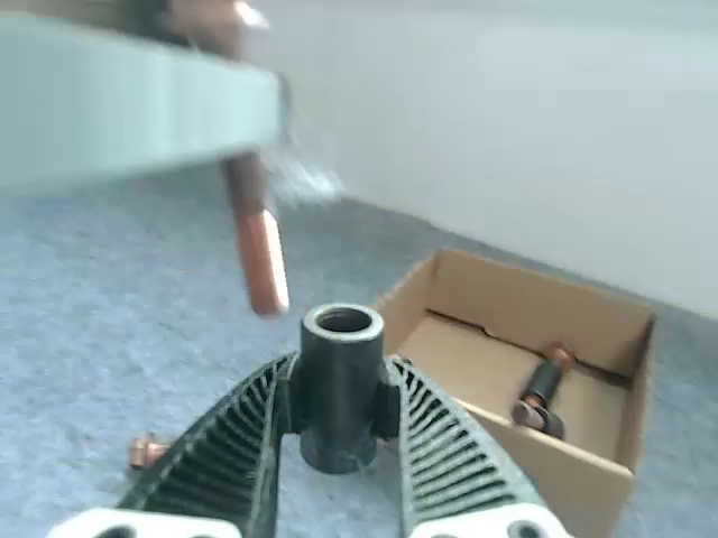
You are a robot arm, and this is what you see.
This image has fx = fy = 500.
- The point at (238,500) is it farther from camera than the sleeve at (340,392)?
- nope
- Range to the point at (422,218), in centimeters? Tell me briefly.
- The point at (422,218) appears at a camera distance of 56 centimeters.
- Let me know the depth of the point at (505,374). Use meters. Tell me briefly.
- Looking through the camera, the point at (505,374) is about 0.34 meters away.
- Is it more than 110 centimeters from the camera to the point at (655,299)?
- nope
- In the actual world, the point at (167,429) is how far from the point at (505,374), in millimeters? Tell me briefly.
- The distance separating the point at (167,429) and the point at (505,374) is roughly 211 millimeters.
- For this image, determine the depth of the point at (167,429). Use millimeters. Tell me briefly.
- The point at (167,429) lies at roughly 285 millimeters from the camera.
